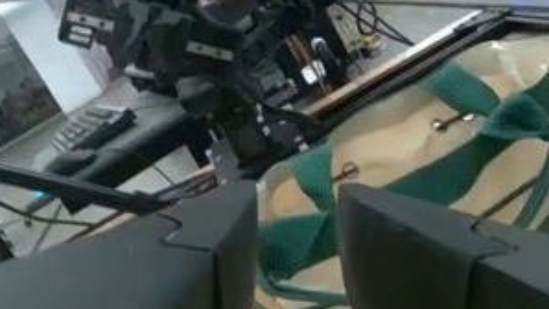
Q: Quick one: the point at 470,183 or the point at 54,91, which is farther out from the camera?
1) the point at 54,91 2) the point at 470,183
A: 1
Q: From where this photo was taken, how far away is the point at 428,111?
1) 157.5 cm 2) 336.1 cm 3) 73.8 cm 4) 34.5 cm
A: 4
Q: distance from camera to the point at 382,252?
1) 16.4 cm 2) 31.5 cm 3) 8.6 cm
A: 3
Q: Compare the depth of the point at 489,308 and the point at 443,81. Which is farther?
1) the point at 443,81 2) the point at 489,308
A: 1
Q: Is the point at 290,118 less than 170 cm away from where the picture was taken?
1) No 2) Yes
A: 2
